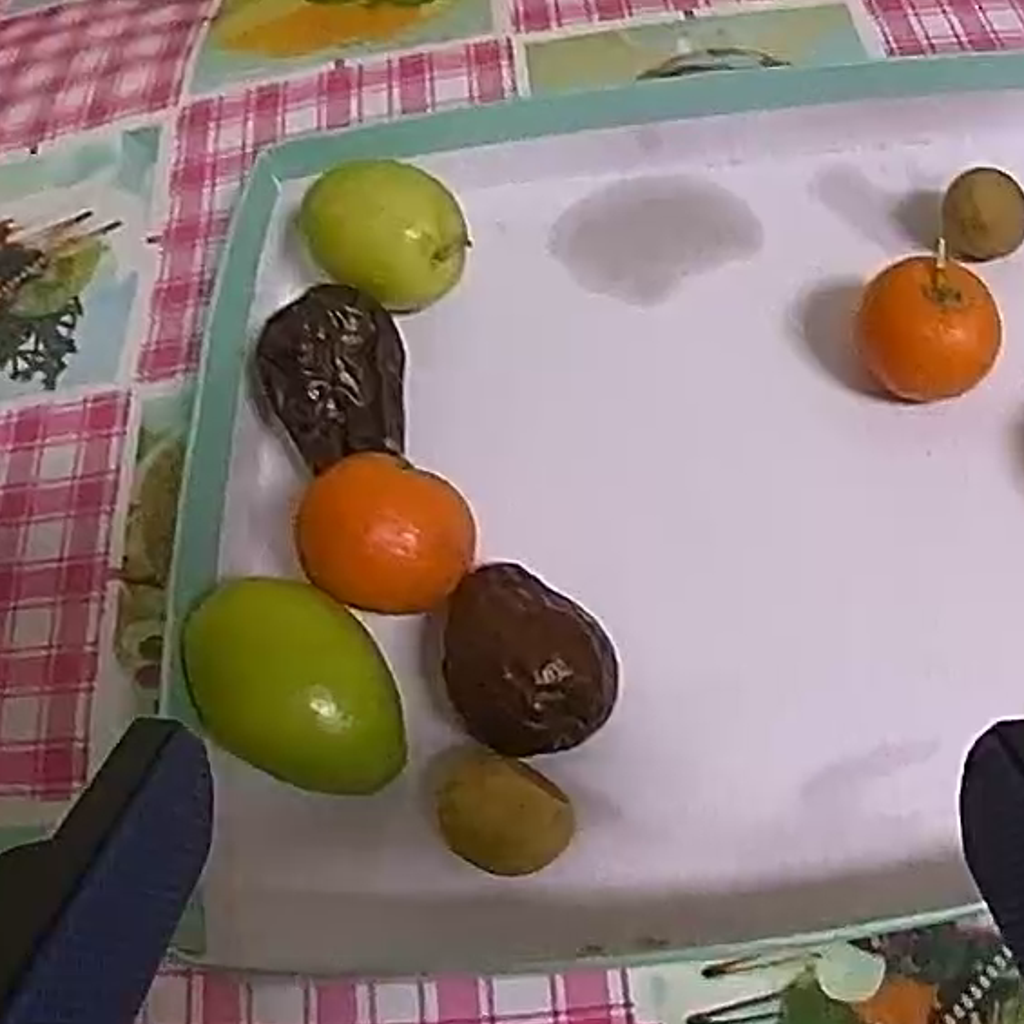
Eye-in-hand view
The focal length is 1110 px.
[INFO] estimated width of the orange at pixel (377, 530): 38 mm
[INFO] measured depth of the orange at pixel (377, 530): 231 mm
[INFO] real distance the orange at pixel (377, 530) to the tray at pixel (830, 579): 101 mm
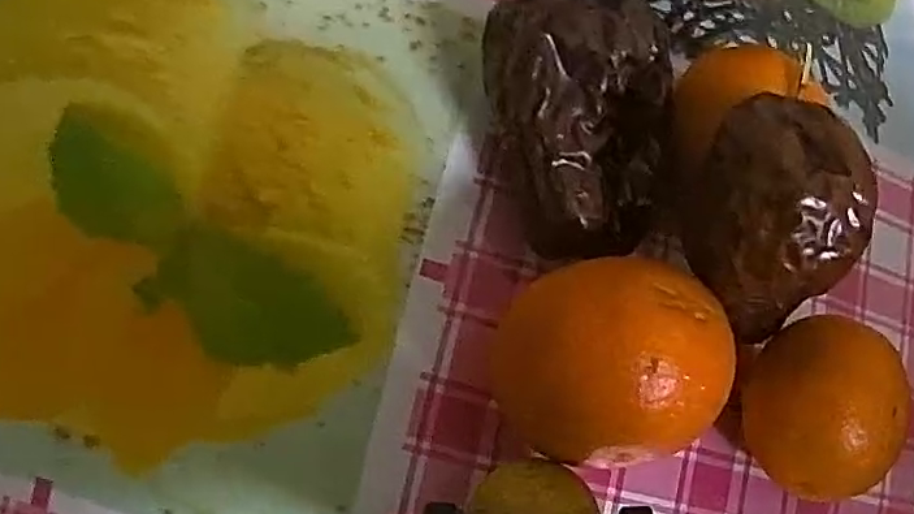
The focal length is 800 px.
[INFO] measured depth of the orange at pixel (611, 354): 117 mm
